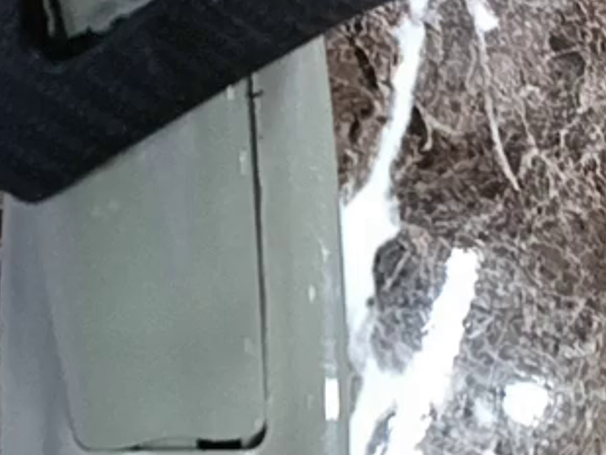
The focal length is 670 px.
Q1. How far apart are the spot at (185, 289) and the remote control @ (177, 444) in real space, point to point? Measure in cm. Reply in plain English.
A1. The actual distance between the spot at (185, 289) and the remote control @ (177, 444) is close to 2.0 cm.

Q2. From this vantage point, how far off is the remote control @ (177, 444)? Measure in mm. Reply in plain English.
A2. The estimated depth of the remote control @ (177, 444) from the camera is 79 mm.

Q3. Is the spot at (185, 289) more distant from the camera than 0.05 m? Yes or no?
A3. Yes.

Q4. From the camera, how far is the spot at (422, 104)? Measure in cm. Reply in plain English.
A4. The spot at (422, 104) has a depth from the camera of 12.4 cm.

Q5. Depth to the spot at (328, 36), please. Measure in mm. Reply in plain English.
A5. The camera sees the spot at (328, 36) at a depth of 124 mm.

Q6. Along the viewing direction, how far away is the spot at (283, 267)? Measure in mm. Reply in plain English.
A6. From the lens, the spot at (283, 267) is about 90 mm away.

